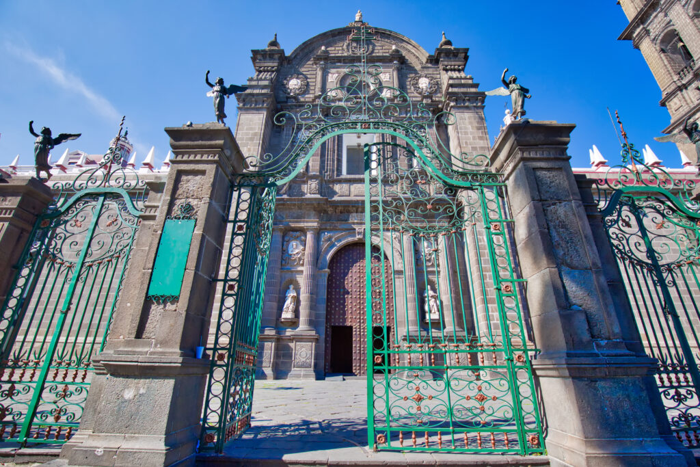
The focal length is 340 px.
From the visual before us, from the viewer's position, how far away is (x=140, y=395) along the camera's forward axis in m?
3.29

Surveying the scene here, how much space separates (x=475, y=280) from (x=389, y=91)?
8846mm

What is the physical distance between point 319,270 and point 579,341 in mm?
9657

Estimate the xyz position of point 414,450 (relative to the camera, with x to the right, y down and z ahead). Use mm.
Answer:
(695, 2340, 3652)

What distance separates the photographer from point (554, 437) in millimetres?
3512

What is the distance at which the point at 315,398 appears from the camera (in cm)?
743

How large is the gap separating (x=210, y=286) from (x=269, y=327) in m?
7.65

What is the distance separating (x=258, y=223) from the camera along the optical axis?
517 cm

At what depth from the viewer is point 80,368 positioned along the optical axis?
4.27m

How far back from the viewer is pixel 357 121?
5.51 meters

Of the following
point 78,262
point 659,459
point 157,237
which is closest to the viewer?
point 659,459

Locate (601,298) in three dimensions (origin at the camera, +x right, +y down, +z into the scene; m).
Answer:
(2.78, 0.72, 3.75)

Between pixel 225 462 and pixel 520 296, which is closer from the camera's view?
pixel 225 462

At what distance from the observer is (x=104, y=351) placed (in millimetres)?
3586

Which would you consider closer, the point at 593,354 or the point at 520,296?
the point at 593,354

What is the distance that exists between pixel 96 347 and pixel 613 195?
455 inches

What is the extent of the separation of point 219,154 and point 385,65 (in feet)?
47.9

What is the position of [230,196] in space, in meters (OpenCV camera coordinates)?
(-1.72, -0.53, 4.85)

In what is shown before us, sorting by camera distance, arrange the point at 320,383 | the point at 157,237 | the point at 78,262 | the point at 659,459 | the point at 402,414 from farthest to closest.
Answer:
the point at 320,383 > the point at 402,414 > the point at 78,262 > the point at 157,237 > the point at 659,459

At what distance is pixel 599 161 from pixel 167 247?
71.4ft

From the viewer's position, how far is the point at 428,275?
12.2 metres

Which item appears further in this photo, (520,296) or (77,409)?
(520,296)

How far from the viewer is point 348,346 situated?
1633 cm
